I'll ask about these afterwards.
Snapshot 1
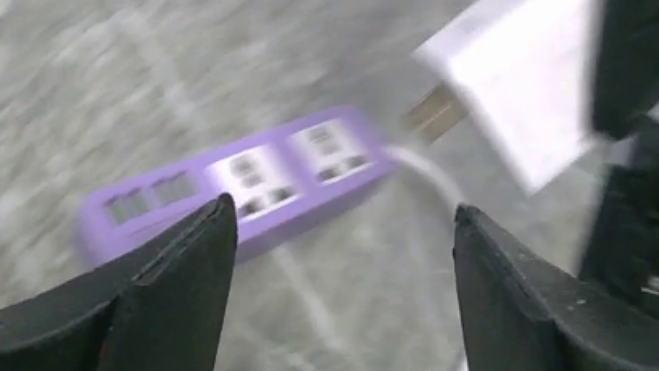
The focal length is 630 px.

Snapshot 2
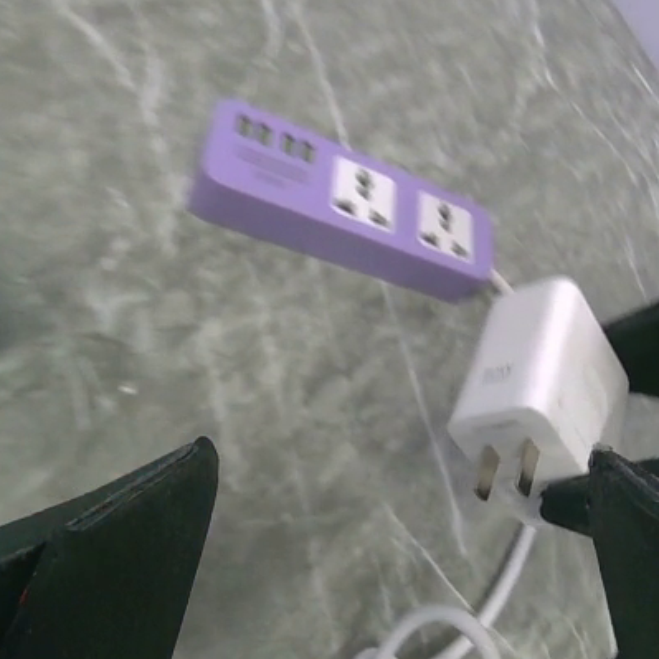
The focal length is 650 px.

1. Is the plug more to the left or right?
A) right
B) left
A) right
